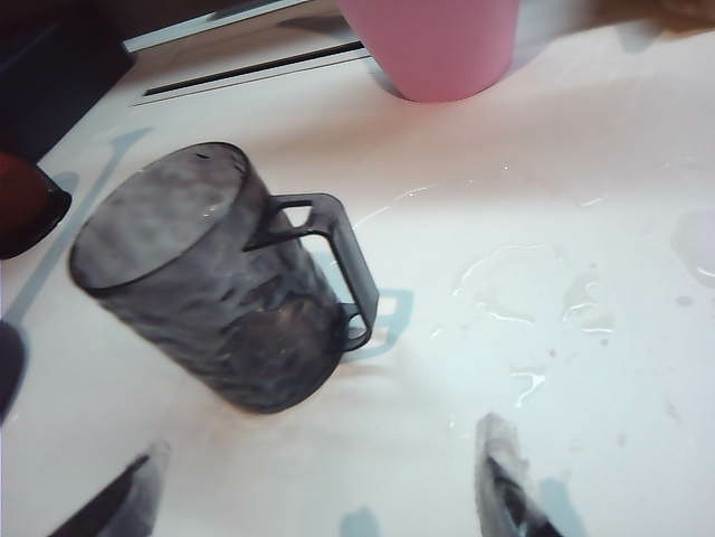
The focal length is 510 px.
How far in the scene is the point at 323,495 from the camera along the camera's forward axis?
195 millimetres

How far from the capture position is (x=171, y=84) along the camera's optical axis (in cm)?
58.1

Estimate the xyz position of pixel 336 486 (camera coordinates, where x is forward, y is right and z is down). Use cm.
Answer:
(19.5, -1.0, 8.4)

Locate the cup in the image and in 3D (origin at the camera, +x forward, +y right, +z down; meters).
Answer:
(218, 291), at (0.175, -0.050, 0.008)

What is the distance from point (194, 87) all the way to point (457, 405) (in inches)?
18.70

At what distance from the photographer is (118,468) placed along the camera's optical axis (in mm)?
244

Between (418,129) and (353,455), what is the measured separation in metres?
0.21

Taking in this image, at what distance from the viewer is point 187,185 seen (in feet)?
0.70

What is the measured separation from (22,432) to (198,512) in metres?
0.15

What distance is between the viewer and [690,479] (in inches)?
5.99

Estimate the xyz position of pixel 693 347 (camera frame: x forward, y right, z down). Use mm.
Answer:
(177, 115, 28)

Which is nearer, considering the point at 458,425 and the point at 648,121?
the point at 458,425

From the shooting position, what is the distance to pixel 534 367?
7.69 inches

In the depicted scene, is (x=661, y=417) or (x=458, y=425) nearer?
(x=661, y=417)

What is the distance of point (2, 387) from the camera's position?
312 mm

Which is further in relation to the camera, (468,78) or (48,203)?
(48,203)

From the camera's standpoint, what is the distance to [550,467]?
6.69 inches

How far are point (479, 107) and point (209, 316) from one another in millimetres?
224
